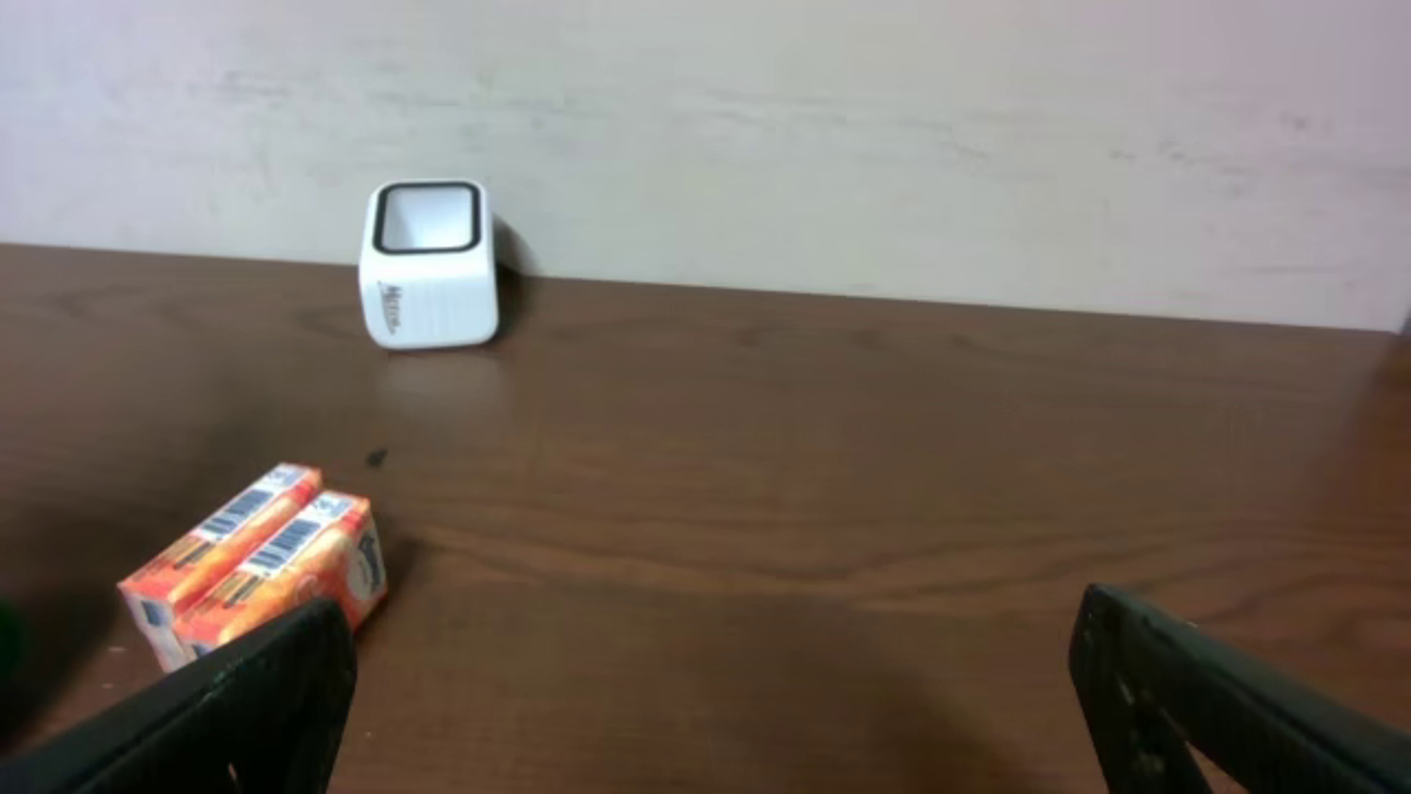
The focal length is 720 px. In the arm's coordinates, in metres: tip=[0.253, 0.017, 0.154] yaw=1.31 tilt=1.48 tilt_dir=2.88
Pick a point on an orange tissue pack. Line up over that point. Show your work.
Orange tissue pack: pixel (173, 581)
Where the gripper would land: below the picture
Gap right in the picture ≈ -0.181 m
Gap up in the picture ≈ 0.114 m
Picture right, in the arm's axes = (cos(yaw), sin(yaw)) = (cos(1.31), sin(1.31)) = (0.258, 0.966)
Picture up, in the arm's axes = (-sin(yaw), cos(yaw)) = (-0.966, 0.258)
Move = gap right · picture right + gap up · picture up = -0.181 · (0.258, 0.966) + 0.114 · (-0.966, 0.258) = (-0.157, -0.145) m
Target = tip + move = (0.253, 0.017) + (-0.157, -0.145) = (0.096, -0.128) m
Length of the move = √((-0.157)² + (-0.145)²) = 0.214 m
Already lined up (within 0.02 m)? 0.214 ≥ 0.02, so no
